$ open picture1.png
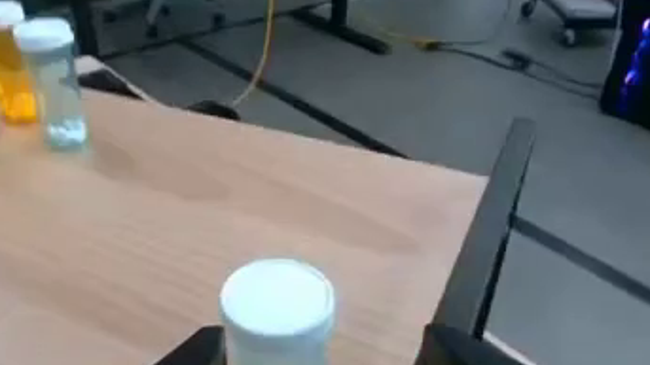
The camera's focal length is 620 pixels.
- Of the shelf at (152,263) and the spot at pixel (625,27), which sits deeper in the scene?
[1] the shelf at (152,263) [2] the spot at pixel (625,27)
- 2
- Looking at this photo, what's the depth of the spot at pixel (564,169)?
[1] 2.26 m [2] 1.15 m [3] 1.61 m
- 1
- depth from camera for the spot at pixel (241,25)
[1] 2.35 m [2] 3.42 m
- 2
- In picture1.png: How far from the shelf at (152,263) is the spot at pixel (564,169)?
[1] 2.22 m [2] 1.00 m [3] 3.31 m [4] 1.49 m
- 1
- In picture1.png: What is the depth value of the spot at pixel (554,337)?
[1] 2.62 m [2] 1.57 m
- 2
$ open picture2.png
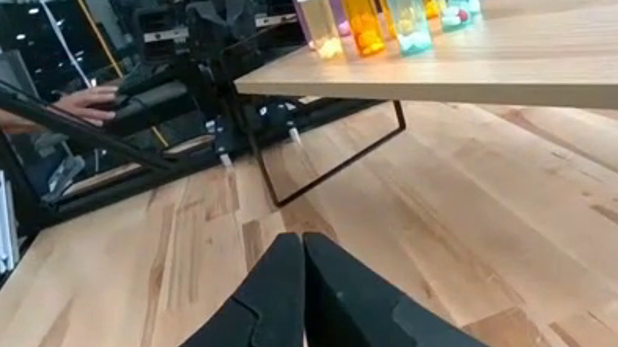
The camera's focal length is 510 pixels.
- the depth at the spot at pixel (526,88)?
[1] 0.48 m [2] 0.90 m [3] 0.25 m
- 3
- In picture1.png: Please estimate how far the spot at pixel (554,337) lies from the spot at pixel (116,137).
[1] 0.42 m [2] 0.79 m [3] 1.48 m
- 3
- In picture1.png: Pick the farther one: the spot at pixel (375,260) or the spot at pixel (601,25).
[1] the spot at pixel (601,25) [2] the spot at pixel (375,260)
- 1
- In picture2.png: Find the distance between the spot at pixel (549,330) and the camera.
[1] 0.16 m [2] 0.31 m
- 2
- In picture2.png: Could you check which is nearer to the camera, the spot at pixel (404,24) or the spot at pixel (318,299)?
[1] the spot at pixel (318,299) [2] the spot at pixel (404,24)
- 1
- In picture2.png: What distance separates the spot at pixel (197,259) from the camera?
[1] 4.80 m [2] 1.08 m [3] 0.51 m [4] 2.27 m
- 3
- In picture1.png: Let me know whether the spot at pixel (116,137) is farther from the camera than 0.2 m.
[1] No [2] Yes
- 2
